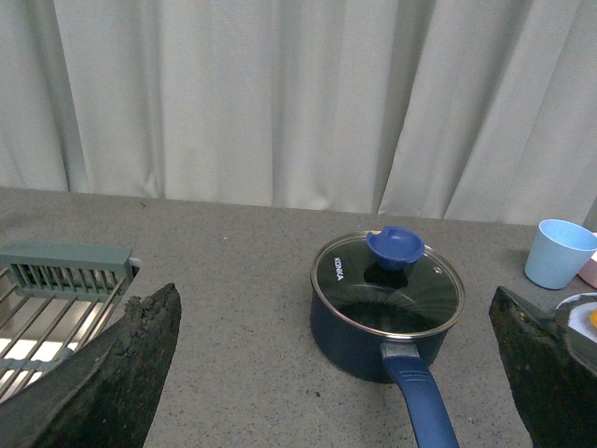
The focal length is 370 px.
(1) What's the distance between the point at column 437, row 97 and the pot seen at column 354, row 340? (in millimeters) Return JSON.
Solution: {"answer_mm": 405}
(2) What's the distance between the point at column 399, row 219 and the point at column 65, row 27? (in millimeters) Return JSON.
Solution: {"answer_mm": 616}
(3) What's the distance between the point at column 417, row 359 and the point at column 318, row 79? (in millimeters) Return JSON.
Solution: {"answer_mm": 434}
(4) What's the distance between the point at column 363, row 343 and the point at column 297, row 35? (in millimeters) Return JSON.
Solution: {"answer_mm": 445}
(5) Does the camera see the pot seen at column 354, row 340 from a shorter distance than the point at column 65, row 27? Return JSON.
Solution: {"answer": true}
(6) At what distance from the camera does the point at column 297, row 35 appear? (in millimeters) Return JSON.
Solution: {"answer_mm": 550}
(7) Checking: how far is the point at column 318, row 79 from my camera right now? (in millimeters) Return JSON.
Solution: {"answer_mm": 579}
